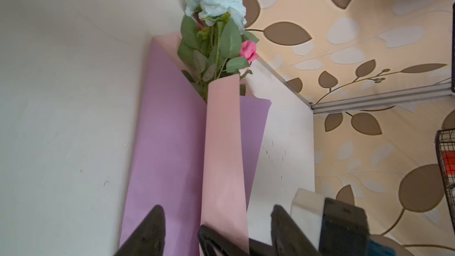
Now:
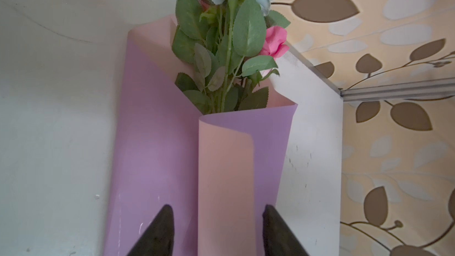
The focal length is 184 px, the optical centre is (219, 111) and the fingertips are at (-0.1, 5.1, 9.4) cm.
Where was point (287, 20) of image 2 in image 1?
[258, 39]
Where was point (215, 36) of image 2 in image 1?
[208, 47]
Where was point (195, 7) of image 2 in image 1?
[194, 27]
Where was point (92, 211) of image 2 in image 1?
[121, 155]
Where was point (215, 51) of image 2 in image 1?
[208, 56]
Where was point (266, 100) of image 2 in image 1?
[244, 92]
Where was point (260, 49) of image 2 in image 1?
[238, 53]
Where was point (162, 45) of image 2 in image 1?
[171, 50]
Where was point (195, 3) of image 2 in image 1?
[194, 25]
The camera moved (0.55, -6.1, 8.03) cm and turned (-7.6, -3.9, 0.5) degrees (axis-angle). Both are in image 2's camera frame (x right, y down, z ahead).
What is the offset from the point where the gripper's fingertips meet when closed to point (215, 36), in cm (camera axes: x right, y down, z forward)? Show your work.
Match in image 1: (208, 47)
Lens distortion: small, but non-square pixels can throw off triangulation
Depth: about 22.8 cm
Right of the camera: about -0.4 cm
Down from the camera: about -8.7 cm
From the fingertips = (right, down, depth) - fingertips = (-0.4, -8.7, 22.8) - (-0.1, 5.1, 9.4) = (-0.3, -13.8, 13.4) cm
Is that point where the fingertips would close? no
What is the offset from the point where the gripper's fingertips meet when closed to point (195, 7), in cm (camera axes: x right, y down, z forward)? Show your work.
Match in image 1: (194, 27)
Lens distortion: small, but non-square pixels can throw off triangulation
Depth: about 23.1 cm
Right of the camera: about -3.1 cm
Down from the camera: about -12.3 cm
From the fingertips = (right, down, depth) - fingertips = (-3.1, -12.3, 23.1) - (-0.1, 5.1, 9.4) = (-3.0, -17.4, 13.7) cm
Is that point where the fingertips would close? no
